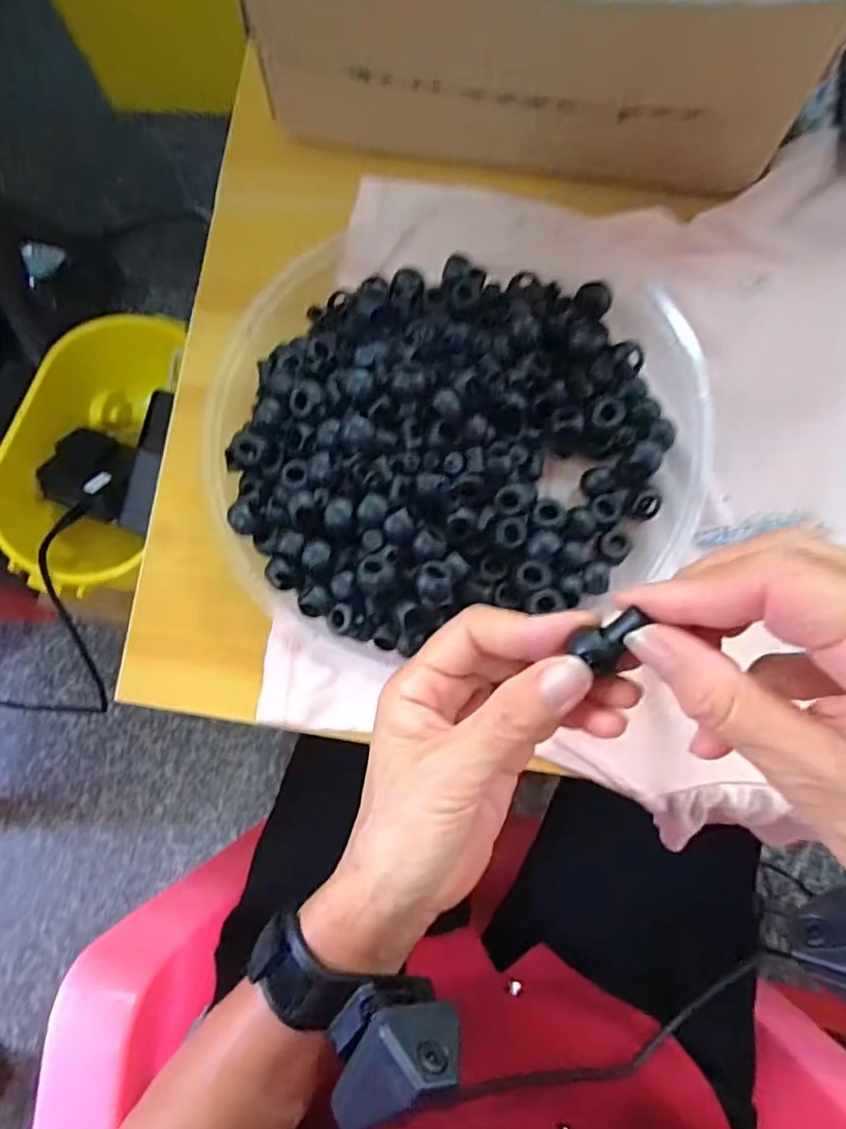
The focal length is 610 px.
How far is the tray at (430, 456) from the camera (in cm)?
30.1
